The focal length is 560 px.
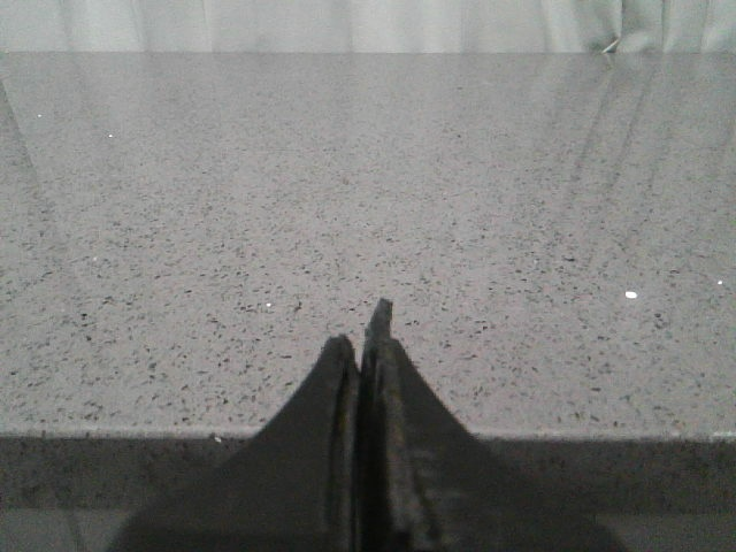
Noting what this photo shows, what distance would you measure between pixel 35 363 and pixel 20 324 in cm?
3.1

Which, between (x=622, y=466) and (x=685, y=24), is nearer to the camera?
(x=622, y=466)

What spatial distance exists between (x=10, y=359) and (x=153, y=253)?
0.279ft

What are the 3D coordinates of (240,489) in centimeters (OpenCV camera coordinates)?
(-1.4, 2.6, 6.1)

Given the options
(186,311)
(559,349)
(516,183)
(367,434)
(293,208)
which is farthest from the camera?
(516,183)

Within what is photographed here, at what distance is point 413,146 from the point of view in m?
0.43

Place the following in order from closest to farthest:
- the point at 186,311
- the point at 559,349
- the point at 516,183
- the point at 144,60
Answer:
the point at 559,349
the point at 186,311
the point at 516,183
the point at 144,60

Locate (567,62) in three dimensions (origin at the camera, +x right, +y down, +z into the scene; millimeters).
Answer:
(239, -226, 683)

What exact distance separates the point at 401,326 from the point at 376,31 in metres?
0.59

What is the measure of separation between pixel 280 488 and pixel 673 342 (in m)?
0.21

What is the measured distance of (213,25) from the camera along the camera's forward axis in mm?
731

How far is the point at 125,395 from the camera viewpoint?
7.90 inches

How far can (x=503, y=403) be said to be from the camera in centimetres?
19.6

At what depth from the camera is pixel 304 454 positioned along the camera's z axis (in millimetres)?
69

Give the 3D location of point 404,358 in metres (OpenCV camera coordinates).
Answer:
(0.006, 0.020, 0.103)

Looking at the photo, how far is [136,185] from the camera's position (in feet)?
1.19

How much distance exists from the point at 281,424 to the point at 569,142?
407mm

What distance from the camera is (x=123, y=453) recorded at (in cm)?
18.7

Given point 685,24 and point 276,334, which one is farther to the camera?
point 685,24

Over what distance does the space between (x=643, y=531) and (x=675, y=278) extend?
0.12 metres

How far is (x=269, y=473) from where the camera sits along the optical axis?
2.54 inches

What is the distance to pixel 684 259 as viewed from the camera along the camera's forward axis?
0.28 m

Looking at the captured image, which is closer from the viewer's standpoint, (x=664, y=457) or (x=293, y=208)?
(x=664, y=457)
